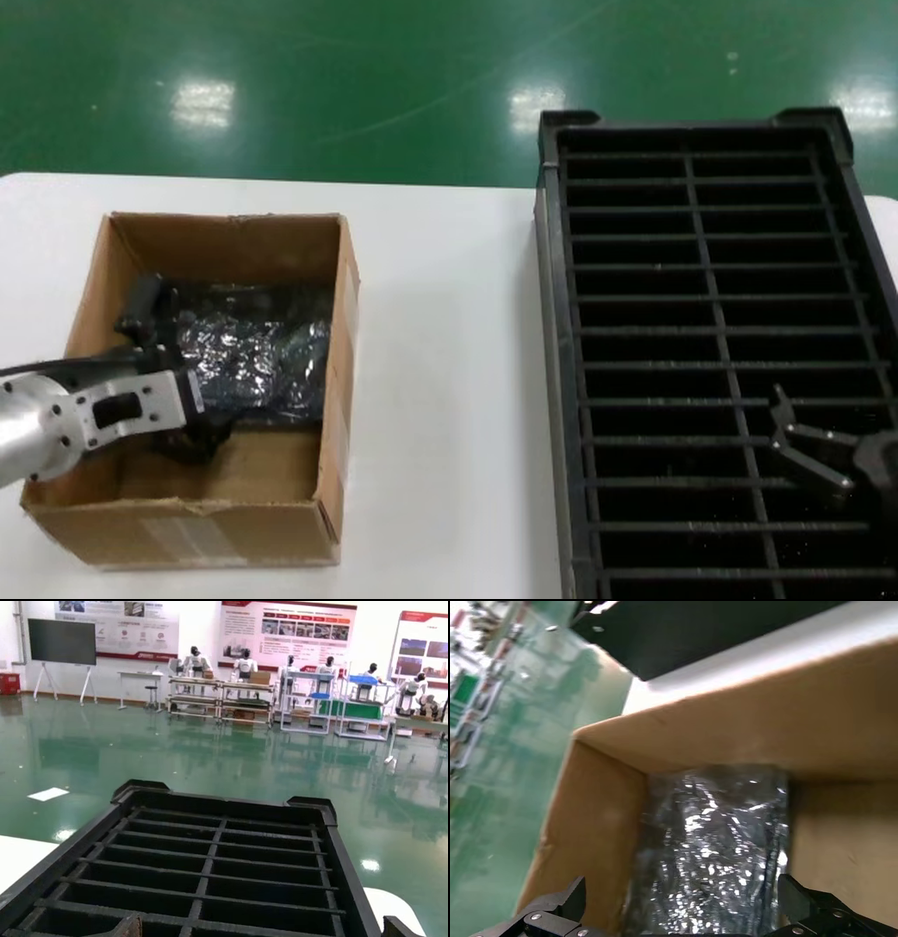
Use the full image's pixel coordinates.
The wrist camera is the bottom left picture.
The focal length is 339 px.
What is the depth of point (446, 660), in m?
6.523
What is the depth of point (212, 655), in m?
7.194
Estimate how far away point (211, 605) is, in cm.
696.2
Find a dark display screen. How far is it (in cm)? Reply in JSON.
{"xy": [63, 641], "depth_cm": 699.4}
